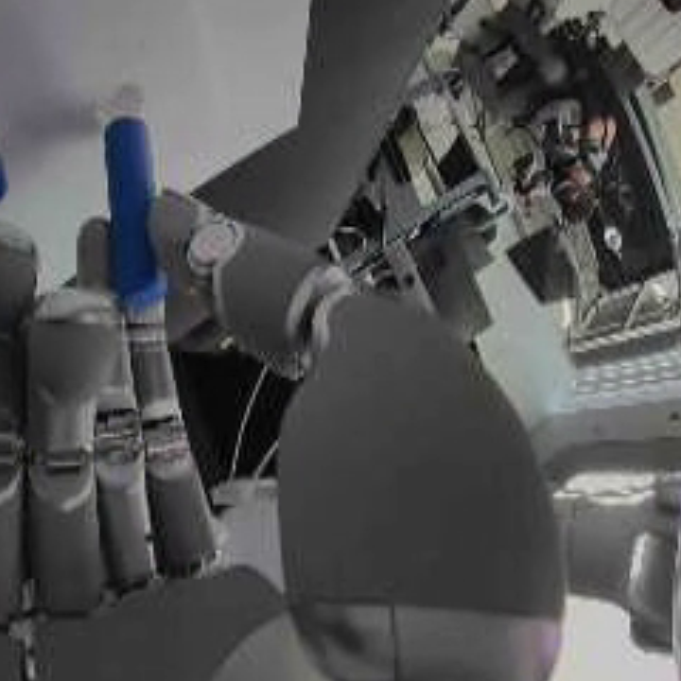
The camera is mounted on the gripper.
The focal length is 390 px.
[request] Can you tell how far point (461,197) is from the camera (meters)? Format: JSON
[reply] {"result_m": 1.41}
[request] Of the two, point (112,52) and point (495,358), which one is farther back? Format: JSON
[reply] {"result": "point (495,358)"}
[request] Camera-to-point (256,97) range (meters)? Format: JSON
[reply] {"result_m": 0.18}
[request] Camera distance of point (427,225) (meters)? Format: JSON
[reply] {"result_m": 1.50}
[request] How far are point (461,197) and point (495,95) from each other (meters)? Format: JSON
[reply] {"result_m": 1.52}
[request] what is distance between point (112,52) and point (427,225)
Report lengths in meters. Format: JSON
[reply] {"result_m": 1.49}
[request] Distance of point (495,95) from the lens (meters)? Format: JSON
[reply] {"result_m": 2.44}
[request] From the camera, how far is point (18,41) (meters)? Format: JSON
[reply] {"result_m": 0.06}
